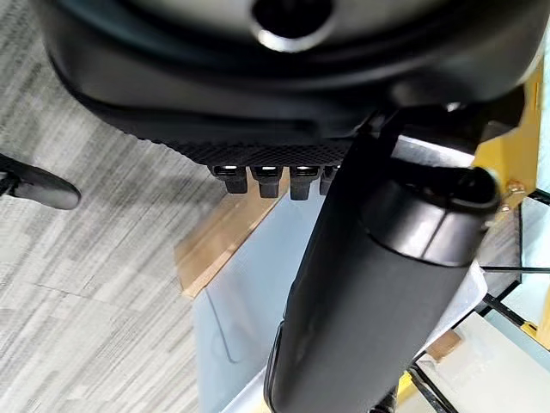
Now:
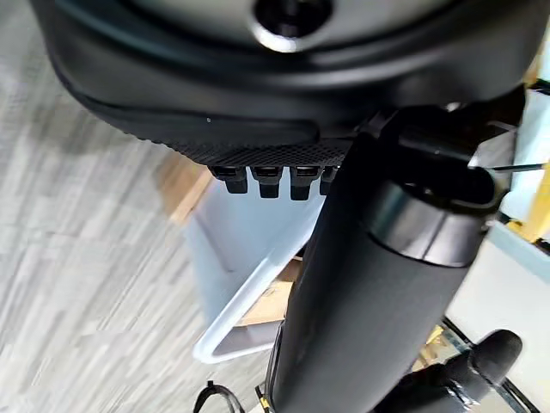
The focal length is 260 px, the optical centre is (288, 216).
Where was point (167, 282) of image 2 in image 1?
[165, 350]
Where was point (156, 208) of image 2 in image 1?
[171, 277]
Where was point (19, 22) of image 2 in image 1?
[86, 117]
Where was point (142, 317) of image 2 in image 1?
[132, 385]
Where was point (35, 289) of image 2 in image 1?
[36, 347]
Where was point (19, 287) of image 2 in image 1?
[21, 343]
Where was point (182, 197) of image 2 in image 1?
[199, 274]
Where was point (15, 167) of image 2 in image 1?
[51, 232]
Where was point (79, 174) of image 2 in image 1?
[107, 242]
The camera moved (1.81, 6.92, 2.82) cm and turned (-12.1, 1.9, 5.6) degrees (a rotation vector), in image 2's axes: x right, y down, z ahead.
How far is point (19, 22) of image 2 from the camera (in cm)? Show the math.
Same point in image 1: (86, 117)
Lens distortion: too large to triangulate
Depth by eye ≈ 40.5 cm
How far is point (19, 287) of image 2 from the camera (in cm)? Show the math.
Same point in image 1: (21, 343)
Lens distortion: too large to triangulate
Depth by eye ≈ 69.6 cm
